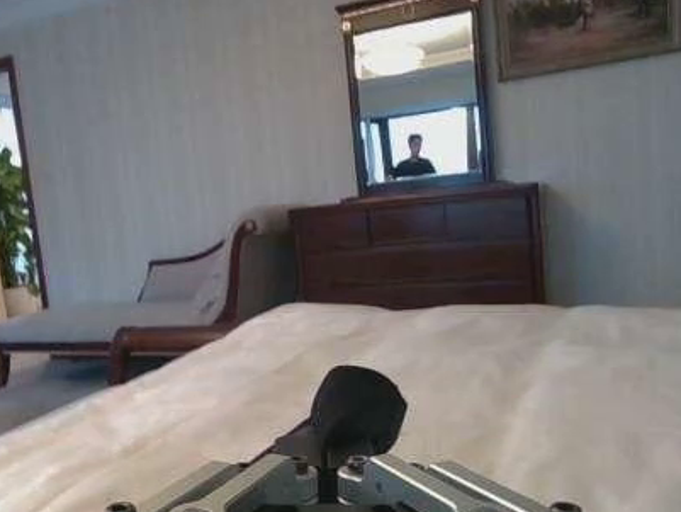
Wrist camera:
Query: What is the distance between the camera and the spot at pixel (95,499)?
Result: It's about 0.6 m away.
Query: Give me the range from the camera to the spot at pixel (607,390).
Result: 0.8 m.
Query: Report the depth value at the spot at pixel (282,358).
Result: Approximately 1.1 m.
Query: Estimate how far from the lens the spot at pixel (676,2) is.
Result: It's 3.1 m away.
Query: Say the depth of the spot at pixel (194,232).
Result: Roughly 4.0 m.
